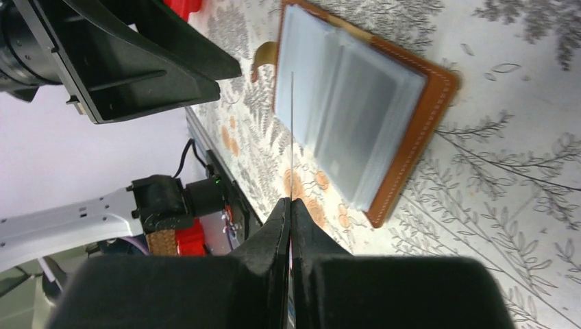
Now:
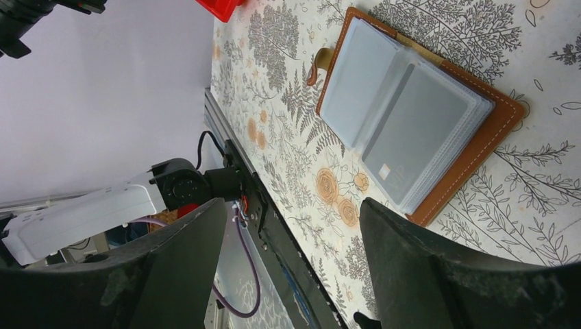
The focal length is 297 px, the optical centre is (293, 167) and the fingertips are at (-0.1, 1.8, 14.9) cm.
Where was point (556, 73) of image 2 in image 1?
[482, 33]
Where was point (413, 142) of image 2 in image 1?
[355, 132]
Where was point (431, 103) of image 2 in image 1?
[365, 86]
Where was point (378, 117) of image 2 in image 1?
[323, 110]
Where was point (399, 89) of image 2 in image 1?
[336, 76]
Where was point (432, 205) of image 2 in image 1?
[385, 198]
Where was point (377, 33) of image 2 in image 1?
[309, 18]
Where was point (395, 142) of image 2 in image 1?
[341, 135]
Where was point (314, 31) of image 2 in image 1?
[260, 27]
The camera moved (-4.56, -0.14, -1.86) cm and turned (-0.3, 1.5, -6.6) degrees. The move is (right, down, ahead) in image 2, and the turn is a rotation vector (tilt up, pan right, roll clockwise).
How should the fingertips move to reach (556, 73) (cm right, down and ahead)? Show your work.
In image 1: (482, 33)
Lens distortion: small
With the camera's turn undone = (482, 33) rotated by (0.3, -1.5, 6.6) degrees = (486, 55)
Parallax in x = 486 - 556 = -70 px
Pixels from centre = 486 - 293 = 193 px
Depth = (focal length * move right - pixels from centre * move ahead) / parallax = (297 * (-4.56) - 193 * (-1.86)) / (-70) = (-1354.32 - (-358.98)) / (-70) = -995.34 / (-70) = 14.2 cm
Right of the camera ≈ 12.8 cm
Down from the camera ≈ -4.6 cm
From the fingertips = (right, down, depth) - fingertips = (12.8, -4.6, 14.2) - (-0.1, 1.8, 14.9) = (12.9, -6.4, -0.7) cm
If I closed now, would that point be between the fingertips? no
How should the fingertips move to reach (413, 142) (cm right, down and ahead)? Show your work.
In image 1: (355, 132)
Lens distortion: small
With the camera's turn undone = (355, 132) rotated by (0.3, -1.5, 6.6) degrees = (351, 137)
Parallax in x = 351 - 413 = -62 px
Pixels from centre = 351 - 293 = 58 px
Depth = (focal length * move right - pixels from centre * move ahead) / parallax = (297 * (-4.56) - 58 * (-1.86)) / (-62) = (-1354.32 - (-107.88)) / (-62) = -1246.44 / (-62) = 20.1 cm
Right of the camera = (x - centre x) * depth / focal length = (413 - 293) * 20.1 / 297 = 8.1 cm
Down from the camera = (y - centre y) * depth / focal length = (142 - 167) * 20.1 / 297 = -1.7 cm
From the fingertips = (right, down, depth) - fingertips = (8.1, -1.7, 20.1) - (-0.1, 1.8, 14.9) = (8.2, -3.5, 5.2) cm
If I closed now, would that point be between the fingertips? no
